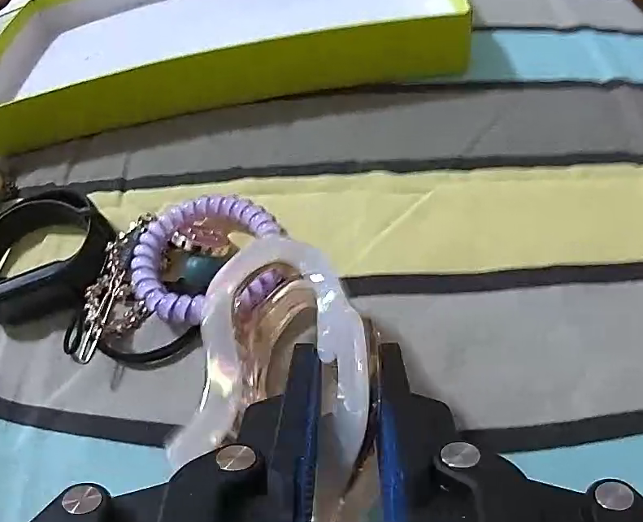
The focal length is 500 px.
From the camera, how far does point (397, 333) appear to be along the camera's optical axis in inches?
5.85

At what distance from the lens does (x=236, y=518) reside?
2.64 inches

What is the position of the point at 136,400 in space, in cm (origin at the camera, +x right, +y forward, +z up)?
(-5.8, 14.7, -4.4)

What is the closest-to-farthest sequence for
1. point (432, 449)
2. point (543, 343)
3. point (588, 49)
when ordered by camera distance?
1. point (432, 449)
2. point (543, 343)
3. point (588, 49)

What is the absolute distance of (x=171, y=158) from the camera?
0.678ft

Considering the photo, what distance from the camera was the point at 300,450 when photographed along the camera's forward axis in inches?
3.15

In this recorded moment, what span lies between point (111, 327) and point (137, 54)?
0.587ft

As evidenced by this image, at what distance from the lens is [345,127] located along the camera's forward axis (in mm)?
203

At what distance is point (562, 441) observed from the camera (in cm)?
12.2

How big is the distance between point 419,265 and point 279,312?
5.7cm

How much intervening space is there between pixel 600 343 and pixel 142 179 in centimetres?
18.5

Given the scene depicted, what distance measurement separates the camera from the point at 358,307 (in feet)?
0.51

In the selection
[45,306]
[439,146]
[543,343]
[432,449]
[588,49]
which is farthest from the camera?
[588,49]

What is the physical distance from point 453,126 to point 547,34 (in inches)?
3.84

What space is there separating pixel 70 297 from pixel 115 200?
51 mm

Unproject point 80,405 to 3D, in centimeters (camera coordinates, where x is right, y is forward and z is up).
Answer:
(-8.0, 14.8, -4.9)

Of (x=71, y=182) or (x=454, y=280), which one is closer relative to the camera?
(x=454, y=280)

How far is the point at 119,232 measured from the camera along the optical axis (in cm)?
18.7

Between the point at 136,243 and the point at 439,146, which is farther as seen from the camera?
the point at 439,146

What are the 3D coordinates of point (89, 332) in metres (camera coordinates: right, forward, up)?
(-0.080, 0.159, -0.025)

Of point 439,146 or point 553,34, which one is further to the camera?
point 553,34

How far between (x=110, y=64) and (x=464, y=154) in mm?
209

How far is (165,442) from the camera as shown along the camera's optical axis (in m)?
0.14
